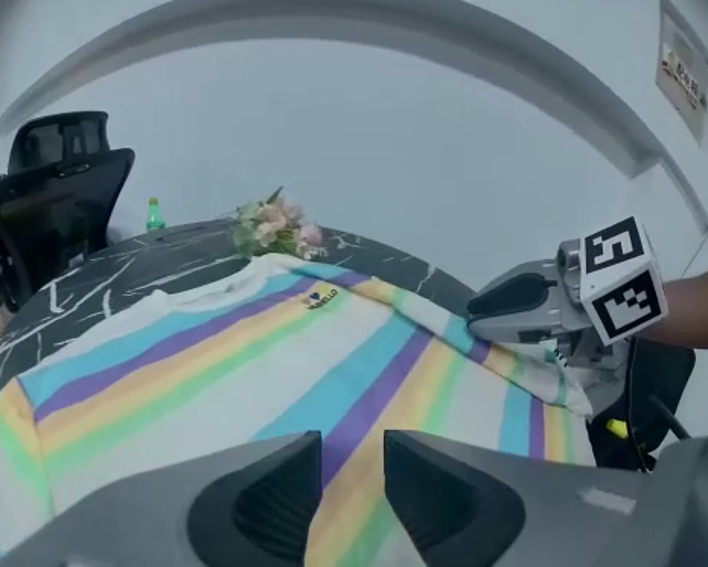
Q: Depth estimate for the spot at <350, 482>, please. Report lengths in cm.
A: The camera is 11.7 cm from the spot at <350, 482>.
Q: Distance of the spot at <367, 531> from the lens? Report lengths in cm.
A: Looks like 9.1 cm.
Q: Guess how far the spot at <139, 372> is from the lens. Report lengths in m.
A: I'd estimate 0.139 m.
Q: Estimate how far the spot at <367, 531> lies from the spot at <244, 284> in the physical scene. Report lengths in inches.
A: About 11.5 in apart.
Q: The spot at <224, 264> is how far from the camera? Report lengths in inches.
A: Approximately 13.1 in.
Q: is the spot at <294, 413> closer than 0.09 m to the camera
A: No.
